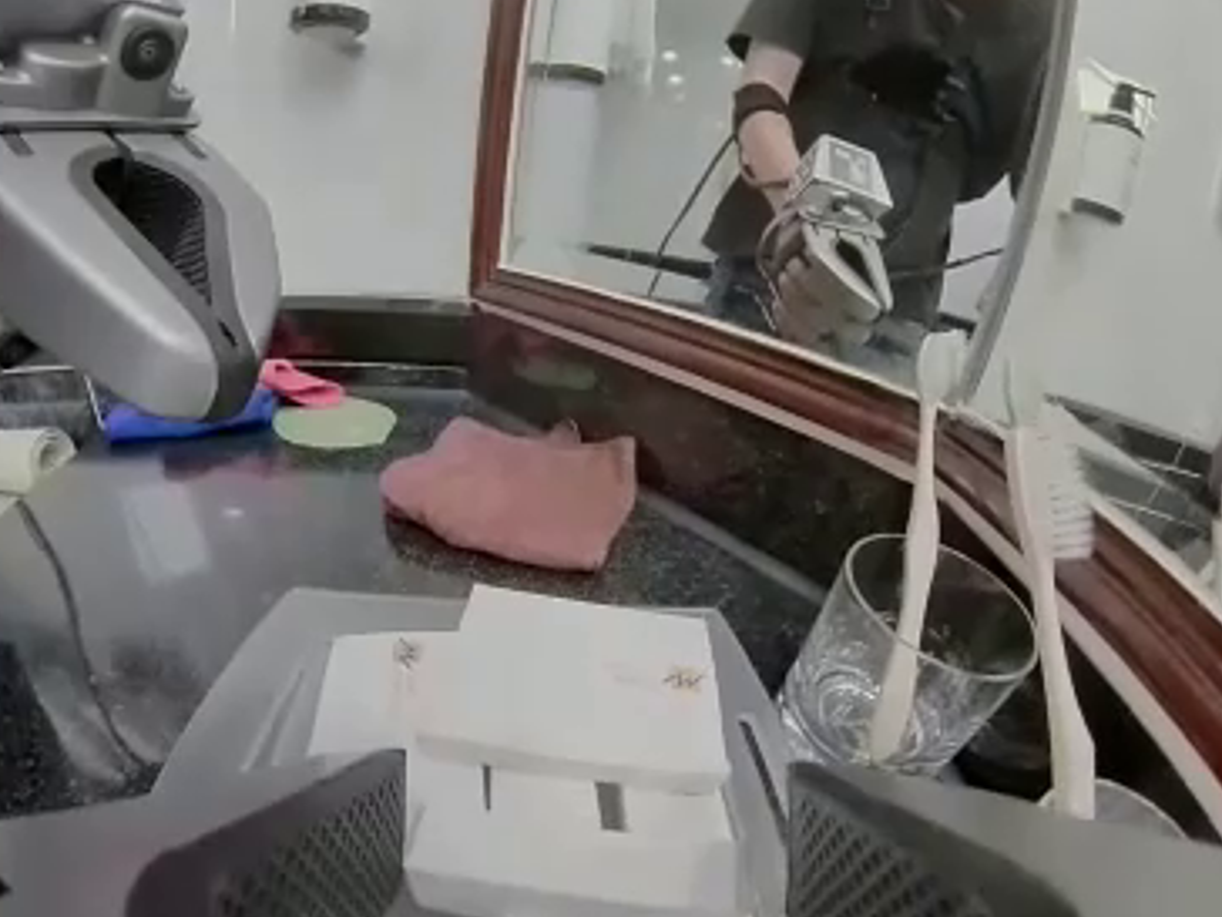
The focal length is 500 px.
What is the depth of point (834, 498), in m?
0.268
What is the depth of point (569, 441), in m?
0.399
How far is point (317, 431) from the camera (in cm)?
39.4
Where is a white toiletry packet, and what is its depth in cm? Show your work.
Pixel: (545, 686)
Endpoints: (436, 669), (718, 709)
Apparent size = sqrt((718 - 436)**2 + (709 - 669)**2) = 285 px
Physical size ~ 8.9 cm
Distance from the camera = focal length * physical size / apparent size = 500 * 8.9 / 285 = 15.6 cm
